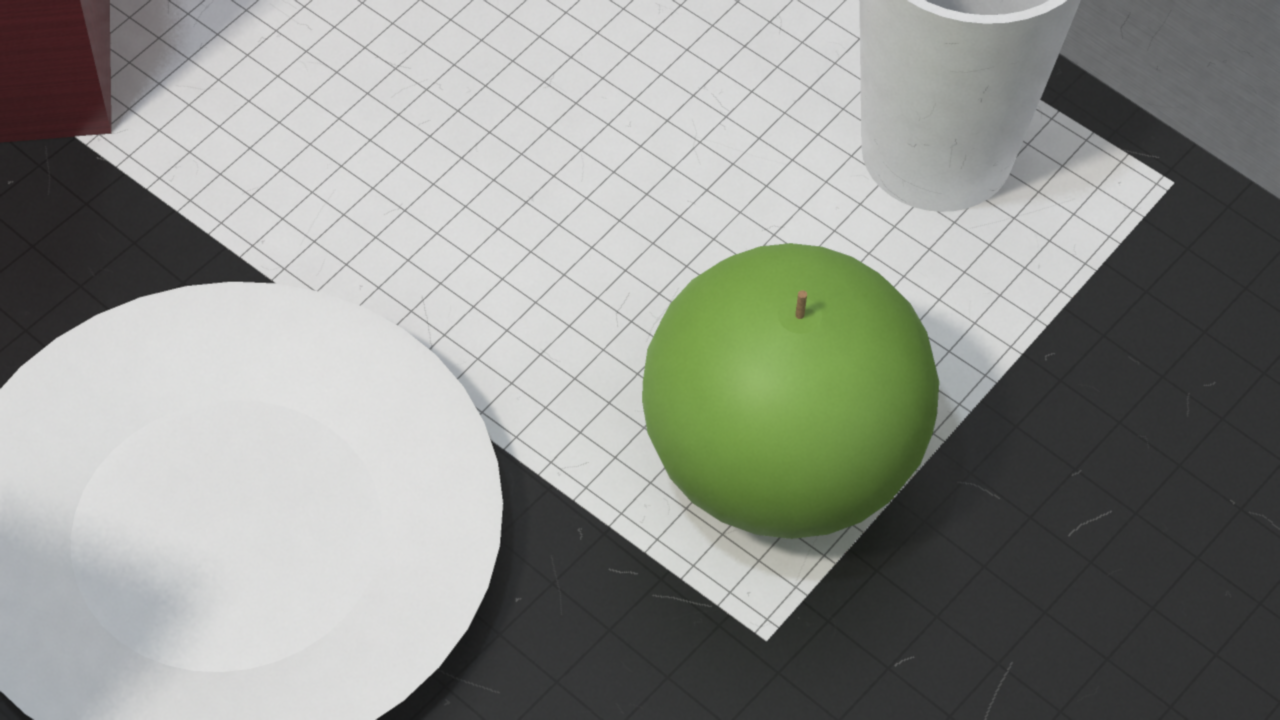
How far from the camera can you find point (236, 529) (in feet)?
2.517

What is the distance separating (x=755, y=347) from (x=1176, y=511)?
0.149 m

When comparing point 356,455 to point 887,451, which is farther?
point 356,455

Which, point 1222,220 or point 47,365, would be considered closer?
point 47,365

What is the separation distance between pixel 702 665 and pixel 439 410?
0.108m

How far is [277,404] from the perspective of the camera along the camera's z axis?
790 mm

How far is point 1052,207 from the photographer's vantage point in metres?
0.841

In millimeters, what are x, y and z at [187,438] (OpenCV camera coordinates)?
(-133, 23, 783)

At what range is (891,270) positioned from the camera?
826 mm

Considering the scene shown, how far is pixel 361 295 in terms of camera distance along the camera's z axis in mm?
817

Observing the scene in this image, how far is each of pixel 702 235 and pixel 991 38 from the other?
0.124 meters

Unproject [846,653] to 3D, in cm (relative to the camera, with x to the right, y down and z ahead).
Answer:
(5.8, 8.3, 75.5)

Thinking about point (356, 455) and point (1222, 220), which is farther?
point (1222, 220)

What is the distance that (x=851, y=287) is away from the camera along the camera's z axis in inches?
28.83

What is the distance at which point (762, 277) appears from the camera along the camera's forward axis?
2.403ft

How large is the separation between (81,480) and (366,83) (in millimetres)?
169

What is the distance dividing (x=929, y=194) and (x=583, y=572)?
0.549ft

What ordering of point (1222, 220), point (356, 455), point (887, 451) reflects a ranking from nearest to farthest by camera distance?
1. point (887, 451)
2. point (356, 455)
3. point (1222, 220)

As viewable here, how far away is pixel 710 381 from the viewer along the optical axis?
0.722 m

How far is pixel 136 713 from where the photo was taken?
72.6 cm

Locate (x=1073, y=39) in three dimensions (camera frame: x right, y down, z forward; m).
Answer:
(0.296, -0.219, 1.823)

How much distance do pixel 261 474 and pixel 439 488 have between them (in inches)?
2.11

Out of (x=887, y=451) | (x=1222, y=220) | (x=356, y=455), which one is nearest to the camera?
(x=887, y=451)
